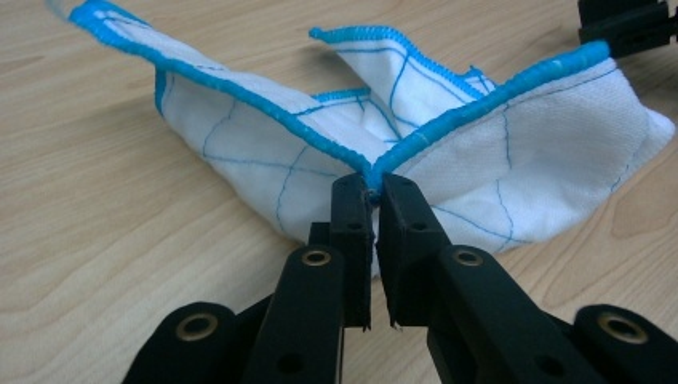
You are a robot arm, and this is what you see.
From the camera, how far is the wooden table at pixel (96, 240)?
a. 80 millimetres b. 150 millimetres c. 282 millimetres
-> b. 150 millimetres
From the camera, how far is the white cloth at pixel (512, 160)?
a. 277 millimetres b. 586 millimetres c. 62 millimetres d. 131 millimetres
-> d. 131 millimetres
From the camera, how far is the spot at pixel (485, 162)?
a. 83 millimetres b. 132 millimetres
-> b. 132 millimetres
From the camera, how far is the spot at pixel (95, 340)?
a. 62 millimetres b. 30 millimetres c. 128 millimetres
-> c. 128 millimetres
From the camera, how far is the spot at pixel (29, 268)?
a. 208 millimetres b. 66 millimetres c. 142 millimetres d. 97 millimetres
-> c. 142 millimetres
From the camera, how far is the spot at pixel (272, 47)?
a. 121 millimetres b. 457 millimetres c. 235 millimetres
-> c. 235 millimetres
